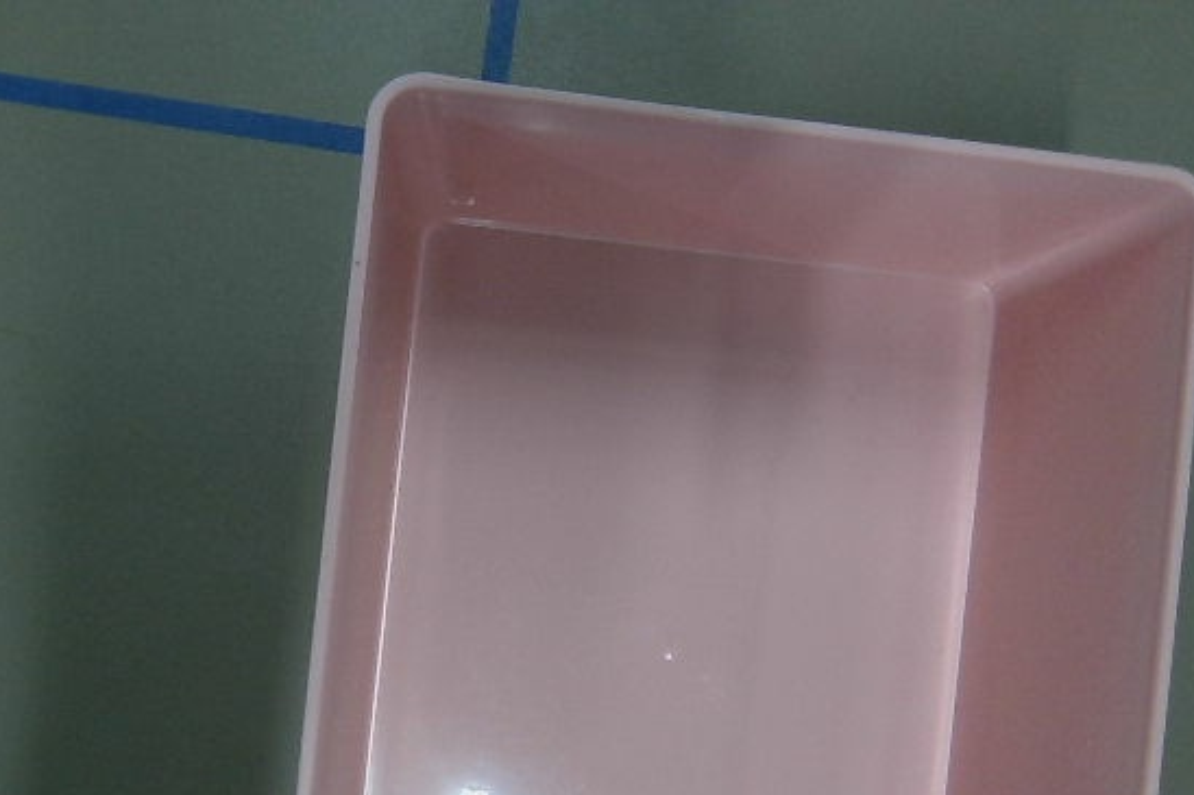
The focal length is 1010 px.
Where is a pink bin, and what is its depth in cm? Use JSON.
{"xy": [761, 451], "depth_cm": 38.1}
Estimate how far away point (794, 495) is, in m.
0.382
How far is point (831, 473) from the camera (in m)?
0.383
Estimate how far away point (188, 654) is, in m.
0.375
